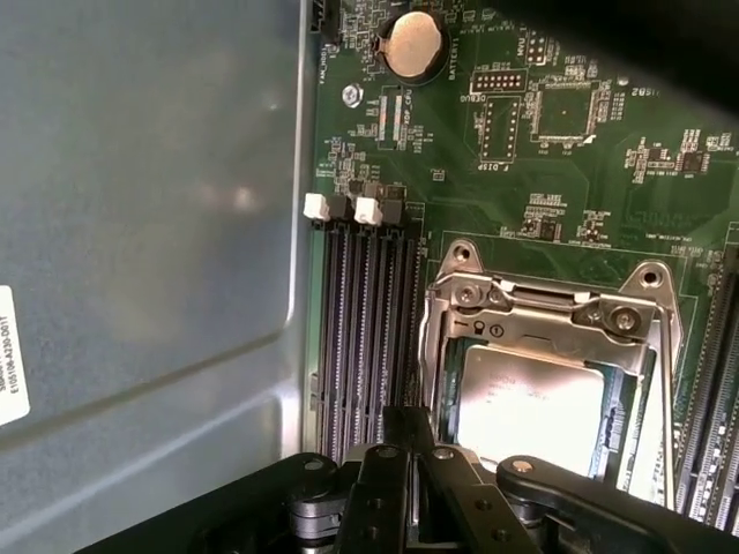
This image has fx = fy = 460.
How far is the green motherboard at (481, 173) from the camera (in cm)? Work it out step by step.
Actual size ≈ 14.3 cm
Edges: (319, 91), (716, 292)
Size in pixels = √((716 − 319)² + (292 − 91)²) = 445 px
Distance from the camera = focal length × actual size / size in pixels = 460 × 14.3 / 445 = 14.8 cm
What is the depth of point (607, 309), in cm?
13.1
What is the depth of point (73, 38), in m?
0.097
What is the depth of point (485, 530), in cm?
8.1
